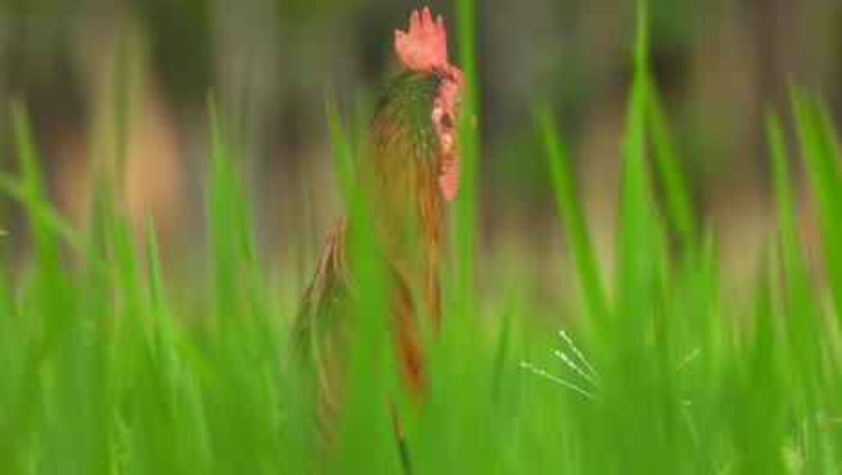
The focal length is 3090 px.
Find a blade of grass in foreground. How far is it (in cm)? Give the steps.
Location: (573, 218)
Endpoints: (542, 105), (603, 324)
Apparent size = sqrt((603 - 542)^2 + (324 - 105)^2) = 227 px
Real size ≈ 12.4 cm
Distance = focal length * real size / apparent size = 3090 * 12.4 / 227 = 168.8 cm
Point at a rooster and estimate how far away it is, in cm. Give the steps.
Location: (391, 220)
Endpoints: (326, 443), (441, 22)
Apparent size = sqrt((441 - 326)^2 + (443 - 22)^2) = 436 px
Real size ≈ 26.1 cm
Distance = focal length * real size / apparent size = 3090 * 26.1 / 436 = 185.0 cm
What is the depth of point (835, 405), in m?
1.833
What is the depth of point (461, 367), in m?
1.525
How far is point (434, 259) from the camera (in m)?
1.882
